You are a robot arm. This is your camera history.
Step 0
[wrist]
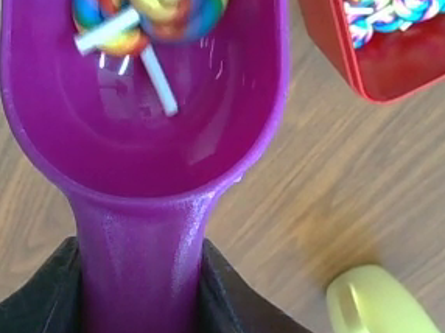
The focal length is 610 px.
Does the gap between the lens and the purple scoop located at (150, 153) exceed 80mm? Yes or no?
Yes.
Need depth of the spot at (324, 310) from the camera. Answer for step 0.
602mm.
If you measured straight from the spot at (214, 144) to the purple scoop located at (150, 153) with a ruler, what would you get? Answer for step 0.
13mm.
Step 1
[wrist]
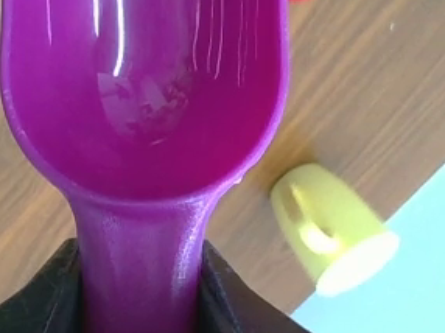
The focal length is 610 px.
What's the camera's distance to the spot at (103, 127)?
124mm.
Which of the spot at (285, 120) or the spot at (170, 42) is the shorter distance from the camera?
The spot at (170, 42).
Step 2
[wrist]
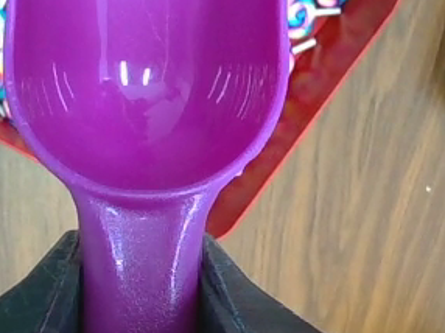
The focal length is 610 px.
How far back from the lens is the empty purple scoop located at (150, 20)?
146mm.
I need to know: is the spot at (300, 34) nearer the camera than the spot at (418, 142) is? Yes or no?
Yes.
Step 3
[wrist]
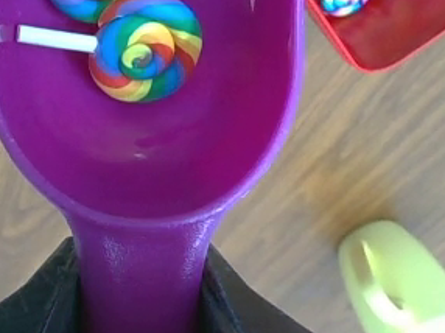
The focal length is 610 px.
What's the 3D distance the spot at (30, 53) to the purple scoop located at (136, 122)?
25mm.
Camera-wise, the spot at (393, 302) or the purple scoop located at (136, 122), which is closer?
The purple scoop located at (136, 122).
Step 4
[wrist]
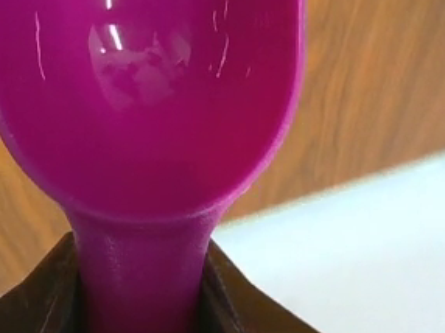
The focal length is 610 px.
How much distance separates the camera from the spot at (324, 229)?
616mm.
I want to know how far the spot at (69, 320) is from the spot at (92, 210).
18mm.
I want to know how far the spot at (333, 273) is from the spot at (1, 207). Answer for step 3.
322mm.
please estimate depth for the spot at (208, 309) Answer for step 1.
99mm.
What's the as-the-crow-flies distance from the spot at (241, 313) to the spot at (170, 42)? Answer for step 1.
60mm.
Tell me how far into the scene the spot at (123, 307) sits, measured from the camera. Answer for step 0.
109mm.
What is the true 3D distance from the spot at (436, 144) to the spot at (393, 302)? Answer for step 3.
125mm.
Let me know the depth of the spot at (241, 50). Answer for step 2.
135mm.
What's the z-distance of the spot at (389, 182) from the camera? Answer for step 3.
504mm.
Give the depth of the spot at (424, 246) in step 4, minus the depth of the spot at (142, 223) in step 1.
511mm.
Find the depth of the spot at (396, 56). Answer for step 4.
454mm.
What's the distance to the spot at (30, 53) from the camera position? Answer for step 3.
116mm.
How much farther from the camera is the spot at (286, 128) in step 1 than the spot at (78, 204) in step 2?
428mm.
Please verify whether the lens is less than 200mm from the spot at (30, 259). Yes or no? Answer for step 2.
No.
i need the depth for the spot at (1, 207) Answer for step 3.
384mm.
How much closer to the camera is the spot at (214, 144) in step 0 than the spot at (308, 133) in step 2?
289mm.
